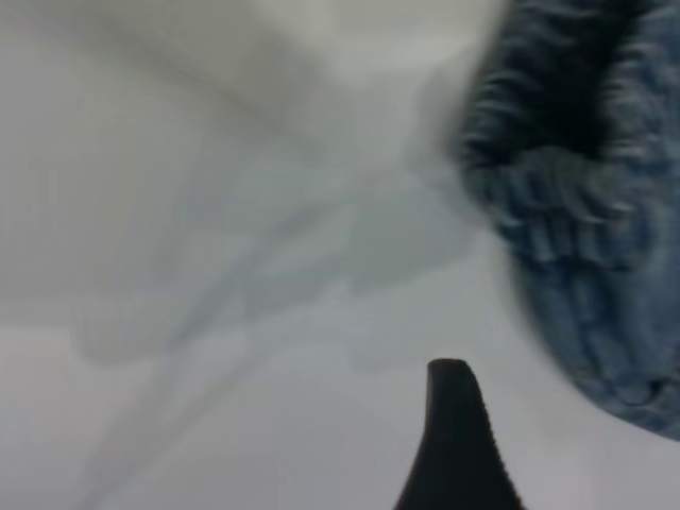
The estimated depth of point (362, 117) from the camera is 16.7 cm.
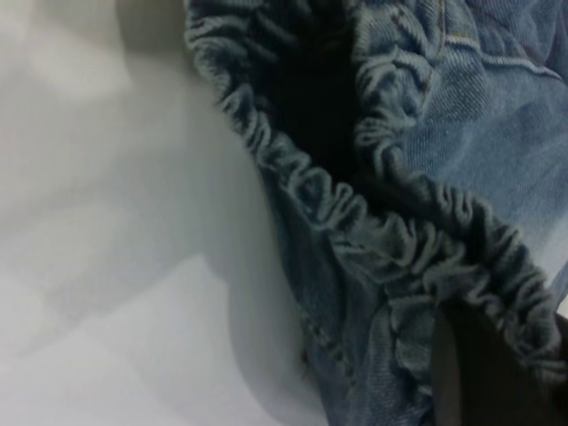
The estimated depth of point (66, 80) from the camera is 13.4 cm.
